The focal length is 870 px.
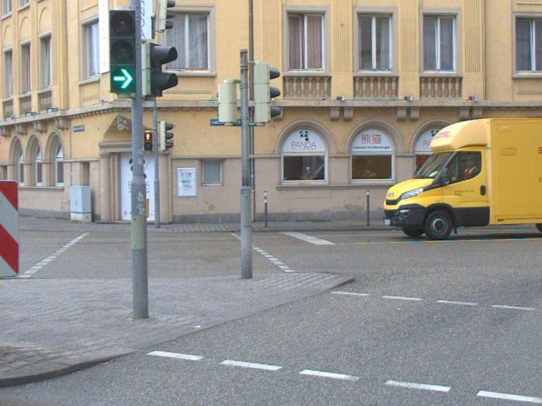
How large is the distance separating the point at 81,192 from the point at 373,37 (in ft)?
35.9

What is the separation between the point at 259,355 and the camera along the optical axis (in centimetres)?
749

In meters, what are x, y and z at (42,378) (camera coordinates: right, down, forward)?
(-1.67, 1.23, 6.45)

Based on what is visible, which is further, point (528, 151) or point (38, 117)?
point (38, 117)

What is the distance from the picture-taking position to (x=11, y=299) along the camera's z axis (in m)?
10.4

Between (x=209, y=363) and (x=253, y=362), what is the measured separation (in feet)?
1.23

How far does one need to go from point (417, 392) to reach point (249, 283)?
5.64 m

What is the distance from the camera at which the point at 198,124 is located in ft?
92.3

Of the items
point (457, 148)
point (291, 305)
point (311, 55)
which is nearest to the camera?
point (291, 305)

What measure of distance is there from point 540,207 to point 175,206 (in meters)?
11.9

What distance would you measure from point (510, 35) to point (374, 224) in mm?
8335

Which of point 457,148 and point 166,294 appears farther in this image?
point 457,148

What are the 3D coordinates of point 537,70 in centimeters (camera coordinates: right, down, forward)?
(921, -437, 2995)

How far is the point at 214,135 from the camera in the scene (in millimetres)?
28235

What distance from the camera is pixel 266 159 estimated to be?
28488 millimetres

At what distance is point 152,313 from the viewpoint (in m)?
9.31

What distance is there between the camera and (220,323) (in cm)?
897

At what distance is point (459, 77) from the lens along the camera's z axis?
29190 mm

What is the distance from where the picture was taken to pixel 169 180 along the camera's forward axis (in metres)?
28.1

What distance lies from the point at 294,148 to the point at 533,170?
9641 mm

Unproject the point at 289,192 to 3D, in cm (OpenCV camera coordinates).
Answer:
(59, -33, 2863)

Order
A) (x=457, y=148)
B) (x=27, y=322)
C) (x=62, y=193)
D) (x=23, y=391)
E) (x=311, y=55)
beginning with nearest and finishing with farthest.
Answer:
(x=23, y=391), (x=27, y=322), (x=457, y=148), (x=311, y=55), (x=62, y=193)

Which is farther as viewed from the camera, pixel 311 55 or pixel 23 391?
pixel 311 55
